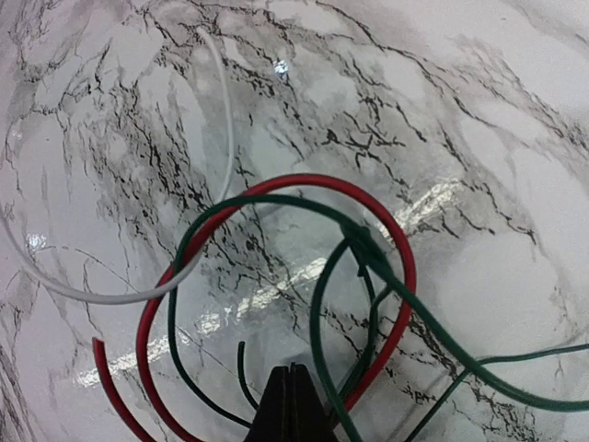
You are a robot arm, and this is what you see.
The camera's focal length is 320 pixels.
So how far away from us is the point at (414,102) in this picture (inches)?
3.8 inches

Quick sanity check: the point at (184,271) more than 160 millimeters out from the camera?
nope

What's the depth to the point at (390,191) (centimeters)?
9.6 centimeters

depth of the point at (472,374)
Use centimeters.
8.4 centimeters

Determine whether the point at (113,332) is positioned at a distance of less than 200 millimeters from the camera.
yep

